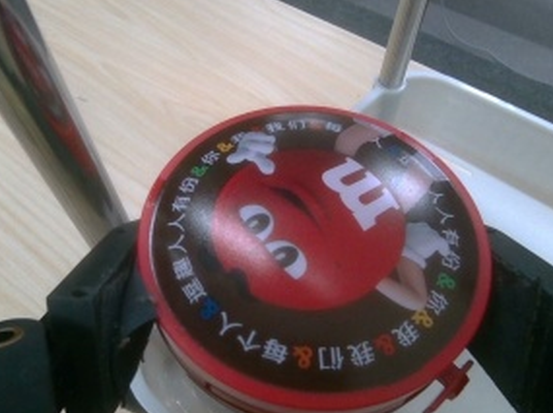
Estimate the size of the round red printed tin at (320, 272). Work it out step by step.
Physical span: about 6.4 cm
Edge pixels: (212, 128), (412, 395)
Span in the image = sqrt((412 - 212)^2 + (395 - 128)^2) = 334 px
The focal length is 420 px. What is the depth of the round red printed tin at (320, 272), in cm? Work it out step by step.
Distance = focal length * physical span / span in the image = 420 * 6.4 / 334 = 8.0 cm
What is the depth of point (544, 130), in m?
0.204
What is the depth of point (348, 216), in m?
0.081
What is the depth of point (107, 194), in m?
0.087
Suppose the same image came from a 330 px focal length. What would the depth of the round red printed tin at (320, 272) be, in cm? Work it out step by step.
Distance = focal length * physical span / span in the image = 330 * 6.4 / 334 = 6.3 cm
